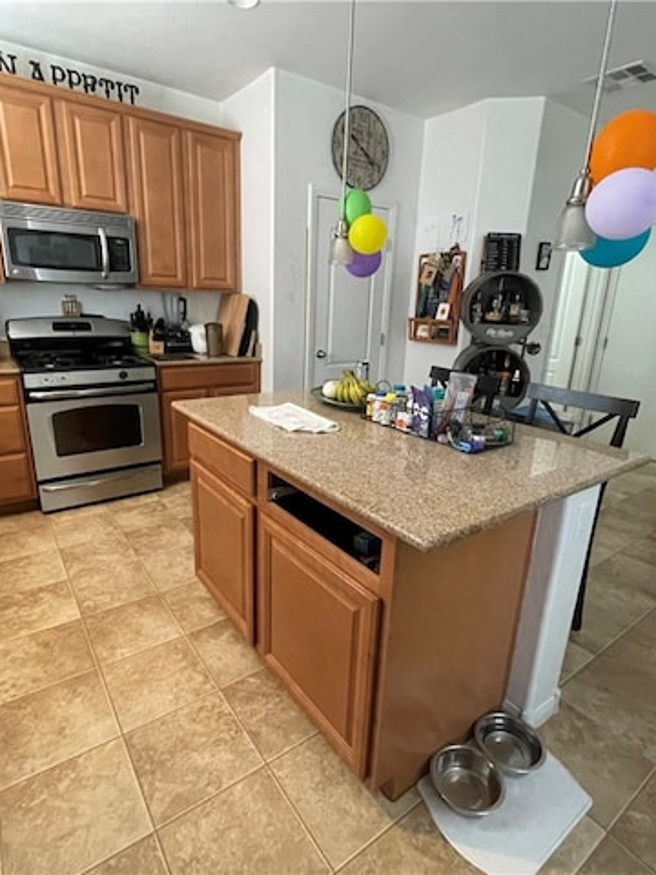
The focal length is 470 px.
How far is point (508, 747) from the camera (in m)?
1.460
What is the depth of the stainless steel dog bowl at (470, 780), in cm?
136.6
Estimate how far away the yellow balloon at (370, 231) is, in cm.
200.6
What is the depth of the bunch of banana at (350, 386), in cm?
202.9
